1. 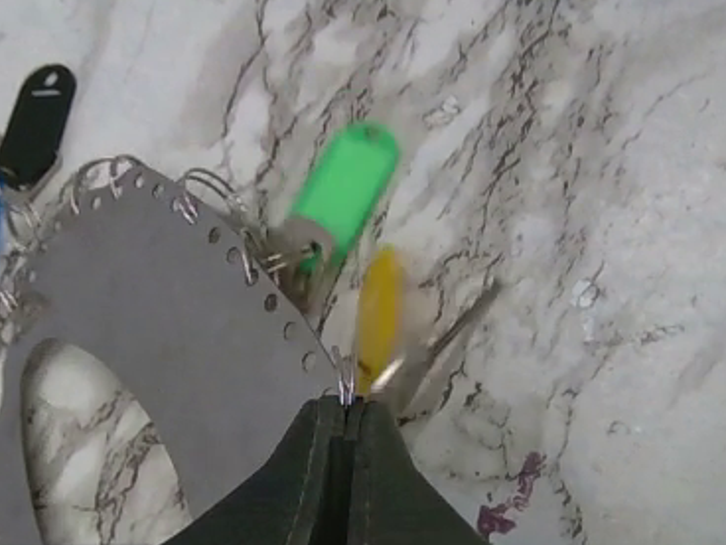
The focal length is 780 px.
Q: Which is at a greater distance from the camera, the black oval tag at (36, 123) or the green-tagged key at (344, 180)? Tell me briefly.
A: Looks like the black oval tag.
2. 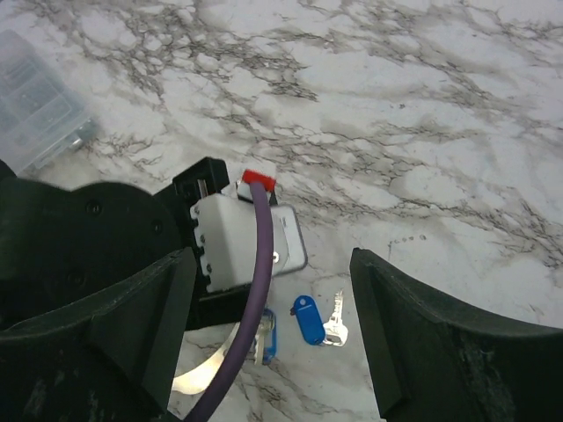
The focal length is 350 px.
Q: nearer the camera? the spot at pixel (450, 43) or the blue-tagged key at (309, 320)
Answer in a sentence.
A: I'd say the blue-tagged key at (309, 320).
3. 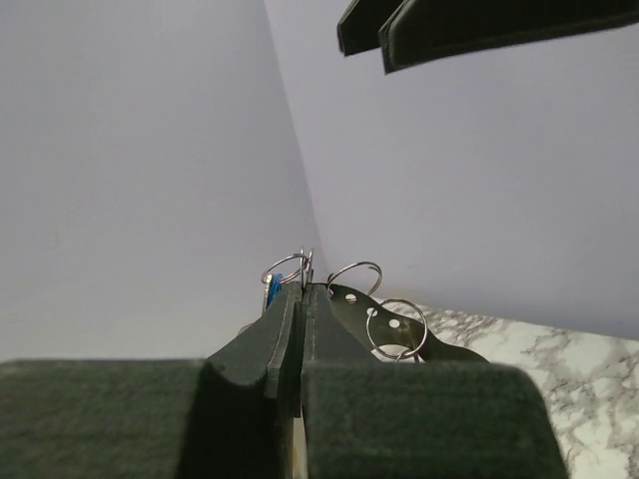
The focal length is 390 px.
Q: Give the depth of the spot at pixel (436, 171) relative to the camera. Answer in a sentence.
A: That's 725 mm.
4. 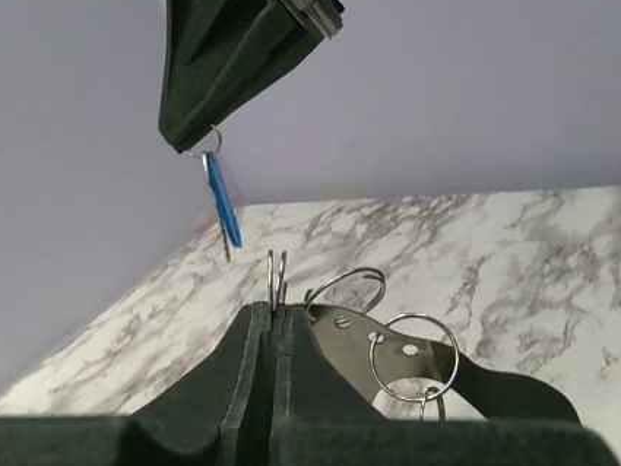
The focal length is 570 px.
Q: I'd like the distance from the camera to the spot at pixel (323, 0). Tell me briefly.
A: Looks like 253 mm.
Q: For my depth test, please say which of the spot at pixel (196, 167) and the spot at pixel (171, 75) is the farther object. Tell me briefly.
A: Looks like the spot at pixel (196, 167).
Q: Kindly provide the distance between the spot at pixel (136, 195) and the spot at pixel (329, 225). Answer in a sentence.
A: It comes to 303 mm.
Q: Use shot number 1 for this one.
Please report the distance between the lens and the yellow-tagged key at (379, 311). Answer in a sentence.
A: That's 210 mm.
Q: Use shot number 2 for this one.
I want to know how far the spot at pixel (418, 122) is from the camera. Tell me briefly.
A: 412 mm from the camera.
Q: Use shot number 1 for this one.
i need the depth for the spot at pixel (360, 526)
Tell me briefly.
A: 87 mm from the camera.
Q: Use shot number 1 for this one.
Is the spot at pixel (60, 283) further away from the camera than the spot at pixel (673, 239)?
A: yes
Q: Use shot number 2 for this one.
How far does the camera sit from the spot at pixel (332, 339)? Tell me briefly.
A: 335 mm from the camera.
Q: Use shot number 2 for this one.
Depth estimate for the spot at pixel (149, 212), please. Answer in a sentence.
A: It's roughly 155 mm from the lens.
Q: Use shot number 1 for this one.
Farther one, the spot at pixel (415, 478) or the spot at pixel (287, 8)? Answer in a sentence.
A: The spot at pixel (287, 8) is further away.
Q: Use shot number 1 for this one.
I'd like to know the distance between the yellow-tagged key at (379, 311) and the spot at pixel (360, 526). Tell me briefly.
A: Around 124 mm.
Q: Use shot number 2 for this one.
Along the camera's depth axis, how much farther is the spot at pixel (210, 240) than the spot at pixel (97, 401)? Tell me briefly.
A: 135 mm.
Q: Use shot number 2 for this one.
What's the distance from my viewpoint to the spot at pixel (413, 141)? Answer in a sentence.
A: It's roughly 404 mm from the lens.
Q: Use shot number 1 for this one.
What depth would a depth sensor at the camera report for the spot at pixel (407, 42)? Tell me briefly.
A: Approximately 240 mm.
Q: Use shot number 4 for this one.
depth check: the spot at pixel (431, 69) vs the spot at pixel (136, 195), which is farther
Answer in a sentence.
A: The spot at pixel (136, 195) is the farther one.
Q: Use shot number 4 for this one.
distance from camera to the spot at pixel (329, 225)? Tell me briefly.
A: Roughly 822 mm.
